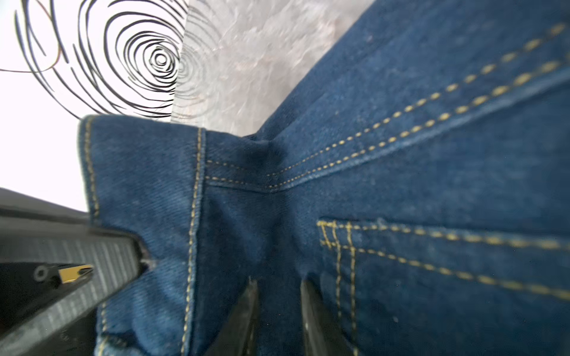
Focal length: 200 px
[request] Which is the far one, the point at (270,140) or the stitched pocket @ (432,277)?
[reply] The point at (270,140).
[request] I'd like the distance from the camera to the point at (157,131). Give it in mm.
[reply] 84 mm.
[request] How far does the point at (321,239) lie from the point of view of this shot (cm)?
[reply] 8.3 cm.
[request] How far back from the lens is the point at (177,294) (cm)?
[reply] 7.6 cm.
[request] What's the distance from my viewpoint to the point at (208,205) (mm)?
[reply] 83 mm.
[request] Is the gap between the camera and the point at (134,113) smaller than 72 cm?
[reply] Yes.
